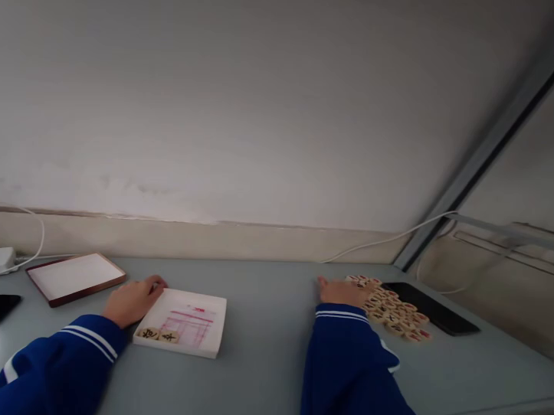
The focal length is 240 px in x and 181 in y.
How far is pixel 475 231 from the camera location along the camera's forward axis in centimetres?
86.8

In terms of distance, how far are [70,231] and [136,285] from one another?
231mm

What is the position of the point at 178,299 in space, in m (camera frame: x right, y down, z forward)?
(-0.173, 0.215, 0.387)

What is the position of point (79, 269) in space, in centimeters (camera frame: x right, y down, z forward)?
(-35.8, 14.8, 36.2)

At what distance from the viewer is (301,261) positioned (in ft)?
2.221

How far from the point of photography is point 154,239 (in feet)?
1.587

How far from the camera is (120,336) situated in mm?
264

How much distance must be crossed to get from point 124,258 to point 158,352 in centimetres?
30.3

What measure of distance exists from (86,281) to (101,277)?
0.079 ft

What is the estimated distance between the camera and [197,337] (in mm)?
324

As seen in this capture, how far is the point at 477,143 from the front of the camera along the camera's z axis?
684 millimetres

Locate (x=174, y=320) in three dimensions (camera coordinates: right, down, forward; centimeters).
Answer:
(-15.9, 23.5, 34.0)

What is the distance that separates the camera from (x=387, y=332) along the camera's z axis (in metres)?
0.458

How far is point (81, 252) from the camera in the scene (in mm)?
425

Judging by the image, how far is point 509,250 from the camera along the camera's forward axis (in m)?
0.759
